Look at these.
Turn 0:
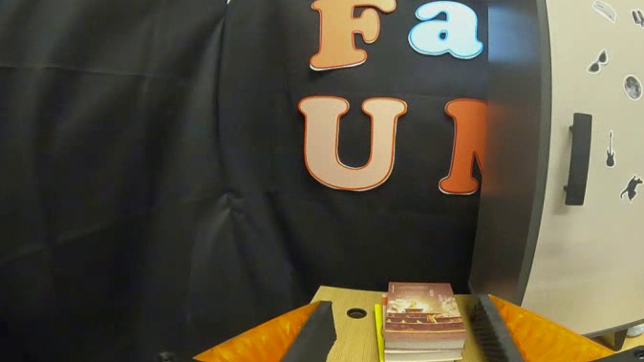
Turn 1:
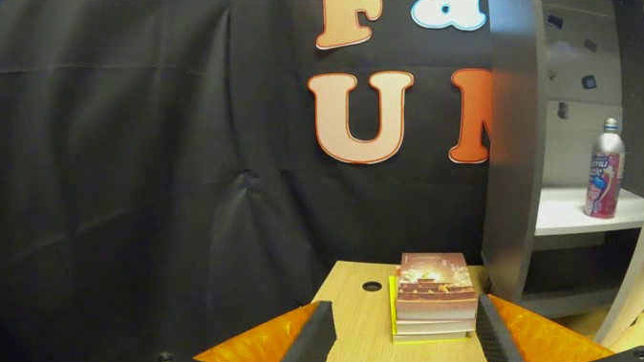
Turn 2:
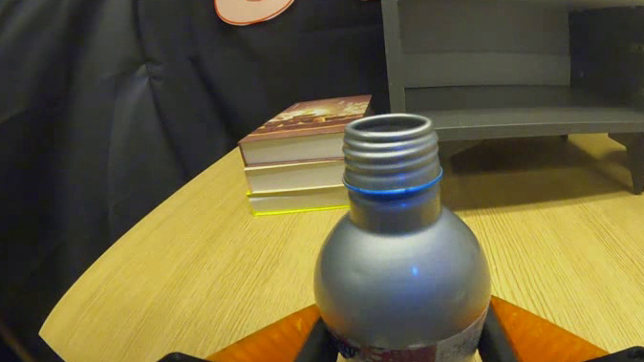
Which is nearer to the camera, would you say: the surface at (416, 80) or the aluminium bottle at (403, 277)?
The aluminium bottle at (403, 277)

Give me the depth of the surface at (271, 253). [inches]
About 14.8 inches

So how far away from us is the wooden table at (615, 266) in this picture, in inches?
About 7.5 inches

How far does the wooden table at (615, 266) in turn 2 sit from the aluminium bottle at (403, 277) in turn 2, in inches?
About 11.5 inches

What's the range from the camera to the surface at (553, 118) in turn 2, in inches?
About 10.2 inches

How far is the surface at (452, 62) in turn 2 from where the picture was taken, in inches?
About 18.9 inches

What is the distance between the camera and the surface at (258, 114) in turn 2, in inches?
About 34.1 inches

